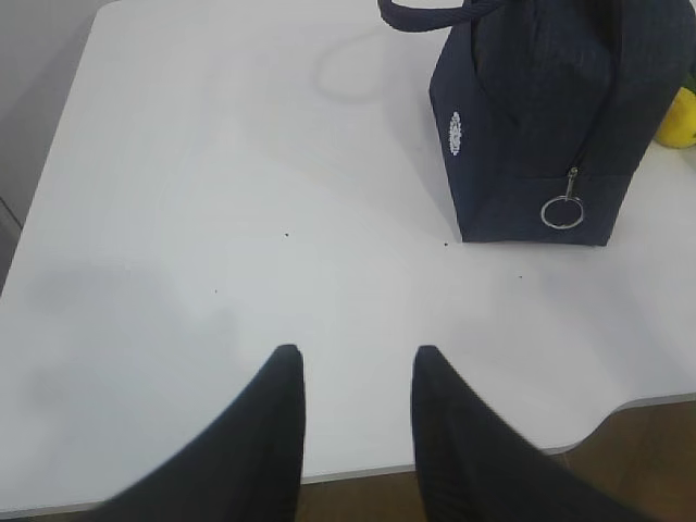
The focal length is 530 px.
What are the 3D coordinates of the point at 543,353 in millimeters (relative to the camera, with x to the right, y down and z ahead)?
(143, 81, 395)

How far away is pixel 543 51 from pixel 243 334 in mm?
283

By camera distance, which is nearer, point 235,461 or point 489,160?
point 235,461

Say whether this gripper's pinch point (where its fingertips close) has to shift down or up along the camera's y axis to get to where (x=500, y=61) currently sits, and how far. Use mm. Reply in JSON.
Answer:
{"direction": "up", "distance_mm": 154}

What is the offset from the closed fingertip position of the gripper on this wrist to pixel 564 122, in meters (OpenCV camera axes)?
(0.135, -0.109, 0.221)

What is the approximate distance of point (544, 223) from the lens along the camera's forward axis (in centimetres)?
41.5

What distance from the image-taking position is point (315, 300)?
0.426 meters

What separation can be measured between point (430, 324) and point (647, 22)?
241 millimetres

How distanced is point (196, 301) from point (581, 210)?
0.305m

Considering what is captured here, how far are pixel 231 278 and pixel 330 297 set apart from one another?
0.084 m

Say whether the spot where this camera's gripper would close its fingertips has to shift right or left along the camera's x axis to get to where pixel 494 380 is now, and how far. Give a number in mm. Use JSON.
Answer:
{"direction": "right", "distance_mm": 102}

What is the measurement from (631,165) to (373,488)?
10.86 inches

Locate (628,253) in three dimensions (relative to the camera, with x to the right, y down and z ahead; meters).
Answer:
(0.232, 0.009, 0.447)

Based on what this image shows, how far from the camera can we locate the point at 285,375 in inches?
3.96

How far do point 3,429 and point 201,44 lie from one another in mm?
458

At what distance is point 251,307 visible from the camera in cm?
42.3

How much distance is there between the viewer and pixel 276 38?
0.643m

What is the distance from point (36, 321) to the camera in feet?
1.368

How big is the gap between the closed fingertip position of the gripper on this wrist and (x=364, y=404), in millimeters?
266

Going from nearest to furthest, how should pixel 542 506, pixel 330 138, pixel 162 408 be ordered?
pixel 542 506 → pixel 162 408 → pixel 330 138

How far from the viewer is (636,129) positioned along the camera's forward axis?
13.49 inches

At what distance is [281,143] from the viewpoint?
1.758 feet

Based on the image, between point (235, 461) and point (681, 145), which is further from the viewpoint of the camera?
point (681, 145)

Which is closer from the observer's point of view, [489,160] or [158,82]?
[489,160]

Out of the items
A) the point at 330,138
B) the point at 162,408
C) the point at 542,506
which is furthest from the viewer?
the point at 330,138

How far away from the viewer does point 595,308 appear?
16.43 inches

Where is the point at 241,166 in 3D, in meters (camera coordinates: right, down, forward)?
(-0.103, -0.074, 0.517)
